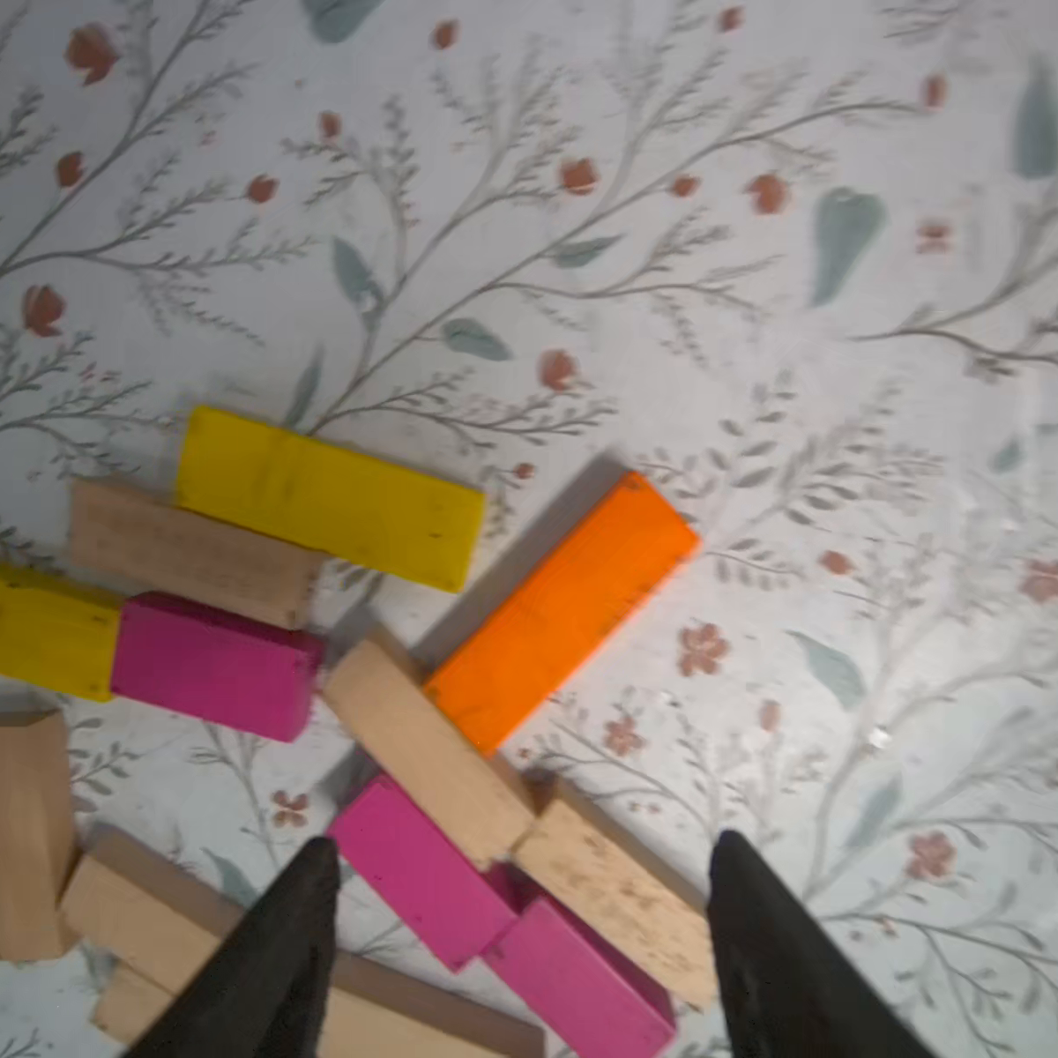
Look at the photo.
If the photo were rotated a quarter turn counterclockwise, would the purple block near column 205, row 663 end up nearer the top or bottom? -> bottom
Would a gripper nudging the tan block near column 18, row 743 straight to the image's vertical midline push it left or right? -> right
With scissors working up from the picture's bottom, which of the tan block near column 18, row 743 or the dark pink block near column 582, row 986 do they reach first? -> the dark pink block
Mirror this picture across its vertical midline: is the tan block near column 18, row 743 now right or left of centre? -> right
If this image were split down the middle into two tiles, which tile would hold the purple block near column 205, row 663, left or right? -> left
